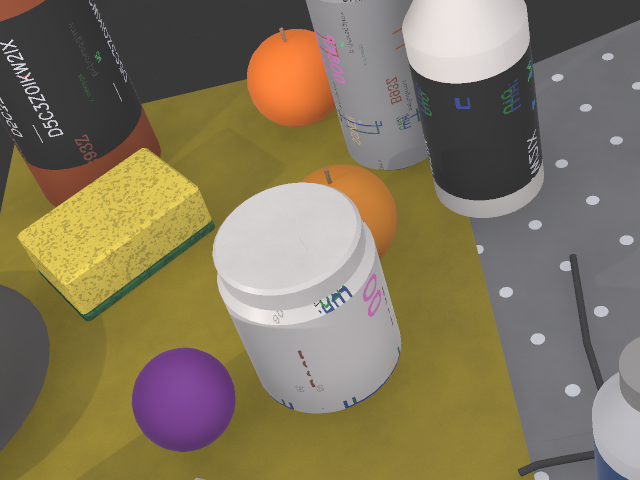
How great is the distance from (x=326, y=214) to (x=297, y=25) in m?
1.614

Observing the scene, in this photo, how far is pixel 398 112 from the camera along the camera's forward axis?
2.058 ft

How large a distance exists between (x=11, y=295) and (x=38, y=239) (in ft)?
0.124

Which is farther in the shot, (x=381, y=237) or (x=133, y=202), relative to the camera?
(x=133, y=202)

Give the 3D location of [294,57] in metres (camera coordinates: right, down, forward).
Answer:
(-0.017, -0.118, 0.677)

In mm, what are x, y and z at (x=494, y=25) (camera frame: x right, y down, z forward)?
(89, -110, 534)

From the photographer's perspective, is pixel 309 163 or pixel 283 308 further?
pixel 309 163

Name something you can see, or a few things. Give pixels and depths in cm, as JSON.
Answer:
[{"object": "jar", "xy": [308, 296], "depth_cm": 48.4}]

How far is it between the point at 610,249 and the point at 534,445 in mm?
134

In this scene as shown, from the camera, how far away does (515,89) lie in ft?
1.840

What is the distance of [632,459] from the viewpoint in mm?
406

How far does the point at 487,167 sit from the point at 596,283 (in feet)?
0.290

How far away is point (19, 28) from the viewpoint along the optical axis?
1.986 feet

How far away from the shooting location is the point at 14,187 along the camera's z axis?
74.7 cm

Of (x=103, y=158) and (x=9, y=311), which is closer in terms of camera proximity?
(x=9, y=311)

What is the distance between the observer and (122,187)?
25.93 inches

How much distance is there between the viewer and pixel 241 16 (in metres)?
2.136

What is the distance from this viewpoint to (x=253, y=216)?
519 mm
